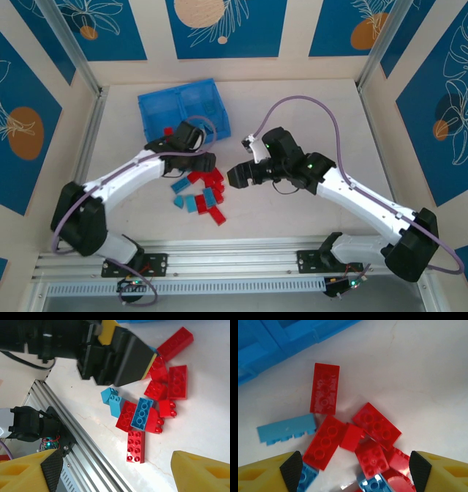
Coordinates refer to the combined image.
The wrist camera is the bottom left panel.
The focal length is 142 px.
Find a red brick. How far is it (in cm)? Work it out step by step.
Pixel: (136, 446)
Opposite edges: (135, 462), (137, 430)
Size in the image = √((137 - 135)² + (462 - 430)²) = 32 px
Actual size ≈ 6.1 cm
Depth = focal length × actual size / size in the image = 142 × 6.1 / 32 = 27.1 cm
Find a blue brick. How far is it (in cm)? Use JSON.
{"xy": [142, 414], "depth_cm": 29.6}
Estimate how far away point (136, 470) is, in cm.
29.4
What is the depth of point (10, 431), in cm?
32.9
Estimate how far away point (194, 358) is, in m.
0.28
